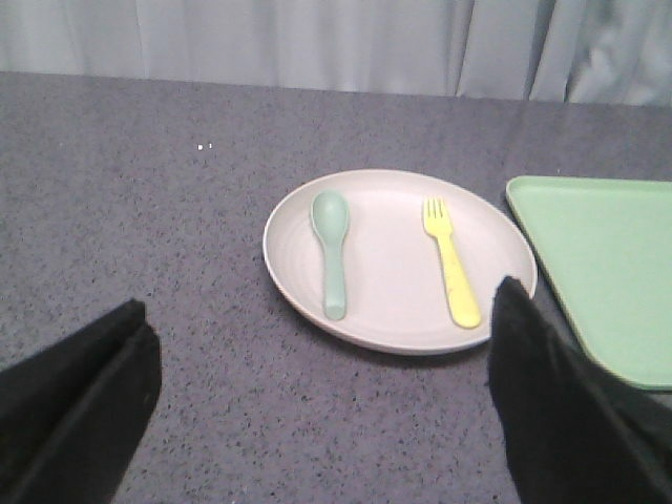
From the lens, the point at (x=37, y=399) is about 68 mm away.
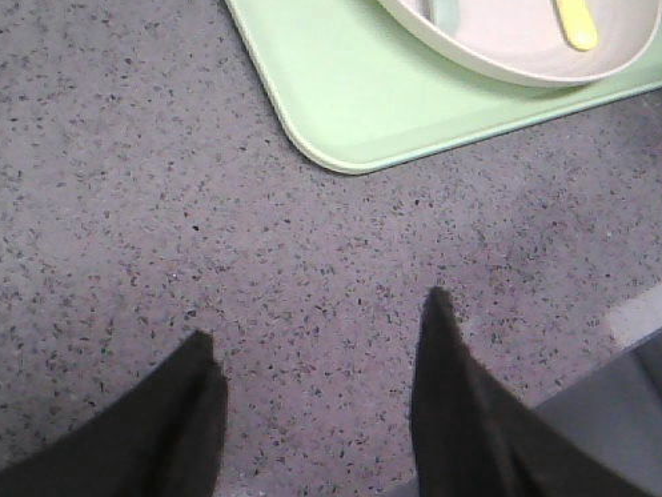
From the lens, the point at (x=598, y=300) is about 340 mm away.
